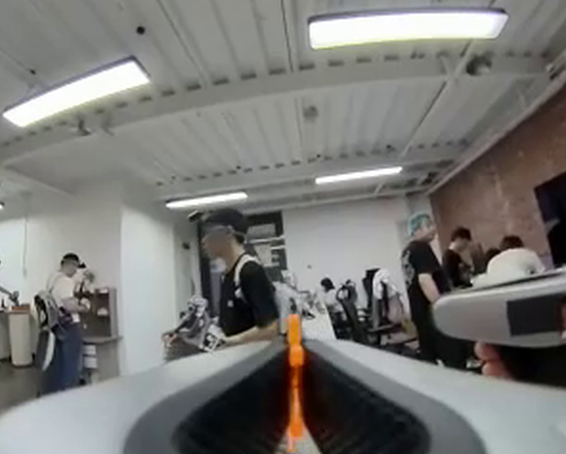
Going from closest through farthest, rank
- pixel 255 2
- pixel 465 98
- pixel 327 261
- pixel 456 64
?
pixel 255 2 → pixel 456 64 → pixel 465 98 → pixel 327 261

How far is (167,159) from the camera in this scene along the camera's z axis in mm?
3580

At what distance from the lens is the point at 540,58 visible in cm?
193.6

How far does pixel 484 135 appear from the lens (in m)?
3.316

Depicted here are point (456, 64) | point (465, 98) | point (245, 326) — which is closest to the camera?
point (245, 326)

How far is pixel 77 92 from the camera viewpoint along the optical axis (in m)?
1.512

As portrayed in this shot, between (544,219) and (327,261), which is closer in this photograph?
(544,219)

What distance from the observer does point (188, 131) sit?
2.977 meters

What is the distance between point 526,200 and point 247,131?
132.26 inches

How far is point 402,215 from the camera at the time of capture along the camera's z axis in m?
4.890

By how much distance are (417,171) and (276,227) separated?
258.0cm

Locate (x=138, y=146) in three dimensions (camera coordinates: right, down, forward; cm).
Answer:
(-172.6, -93.6, 315.1)

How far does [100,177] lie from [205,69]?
8.686 feet

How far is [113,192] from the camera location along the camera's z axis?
3657mm

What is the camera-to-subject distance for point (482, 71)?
164.8 centimetres

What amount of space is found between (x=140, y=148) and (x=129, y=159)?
0.385 metres

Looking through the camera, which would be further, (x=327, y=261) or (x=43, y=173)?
(x=327, y=261)

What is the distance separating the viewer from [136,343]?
138.14 inches

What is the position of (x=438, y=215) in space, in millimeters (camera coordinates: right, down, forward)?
(2807, -177, 4804)

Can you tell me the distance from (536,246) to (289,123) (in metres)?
3.195

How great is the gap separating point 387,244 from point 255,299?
4108 mm

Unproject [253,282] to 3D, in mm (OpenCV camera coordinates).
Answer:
(-127, 239, 1228)

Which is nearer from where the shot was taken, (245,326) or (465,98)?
(245,326)
